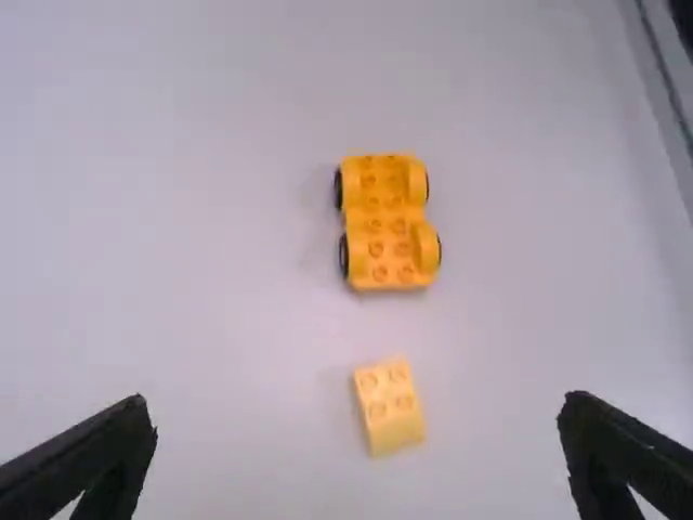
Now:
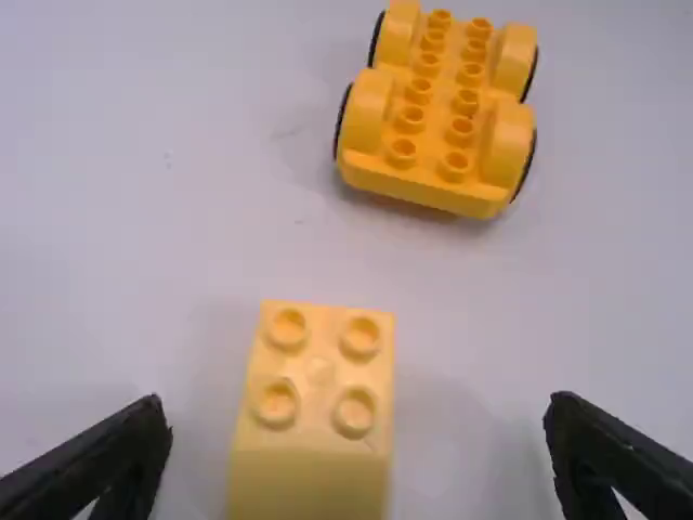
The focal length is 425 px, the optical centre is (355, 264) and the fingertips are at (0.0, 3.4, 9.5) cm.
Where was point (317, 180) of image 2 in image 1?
[331, 283]
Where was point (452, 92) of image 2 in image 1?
[391, 221]
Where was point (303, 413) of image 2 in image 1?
[387, 408]
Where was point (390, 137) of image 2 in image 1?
[373, 265]
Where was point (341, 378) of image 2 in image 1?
[395, 392]
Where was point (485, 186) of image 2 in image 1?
[422, 276]
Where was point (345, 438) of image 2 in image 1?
[405, 411]
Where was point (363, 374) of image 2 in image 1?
[403, 387]
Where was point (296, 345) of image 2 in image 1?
[374, 385]
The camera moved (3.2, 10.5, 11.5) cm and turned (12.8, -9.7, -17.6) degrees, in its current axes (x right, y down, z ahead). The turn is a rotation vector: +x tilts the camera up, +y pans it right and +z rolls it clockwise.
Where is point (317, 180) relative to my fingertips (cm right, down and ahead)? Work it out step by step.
Same point in image 1: (331, 283)
Lens distortion: small
Without the rotation = (331, 283) rotated by (-12.8, 9.7, 17.6) degrees = (383, 382)
Parallax in y = 382 − 180 = 202 px
Pixels from centre = 382 − 264 = 118 px
Depth = (focal length × move down − pixels from centre × move ahead) / parallax = (425 × 10.5 − 118 × 11.5) / 202 = (4462.5 − 1357) / 202 = 3105.5 / 202 = 15.4 cm
Right of the camera = (x − centre x) × depth / focal length = (317 − 355) × 15.4 / 425 = -1.4 cm
Down from the camera = (y − centre y) × depth / focal length = (180 − 264) × 15.4 / 425 = -3.0 cm
Offset = (right, down, depth) − fingertips = (-1.4, -3.0, 15.4) − (0.0, 3.4, 9.5) = (-1.4, -6.4, 5.9) cm
Between the fingers? no
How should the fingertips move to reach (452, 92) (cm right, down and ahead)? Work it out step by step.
Same point in image 1: (391, 221)
Lens distortion: small
Without the rotation = (391, 221) rotated by (-12.8, 9.7, 17.6) degrees = (462, 340)
Parallax in y = 340 − 92 = 248 px
Pixels from centre = 340 − 264 = 76 px
Depth = (focal length × move down − pixels from centre × move ahead) / parallax = (425 × 10.5 − 76 × 11.5) / 248 = (4462.5 − 874) / 248 = 3588.5 / 248 = 14.5 cm
Right of the camera = (x − centre x) × depth / focal length = (452 − 355) × 14.5 / 425 = 3.3 cm
Down from the camera = (y − centre y) × depth / focal length = (92 − 264) × 14.5 / 425 = -5.9 cm
Offset = (right, down, depth) − fingertips = (3.3, -5.9, 14.5) − (0.0, 3.4, 9.5) = (3.3, -9.3, 5.0) cm
Between the fingers? no
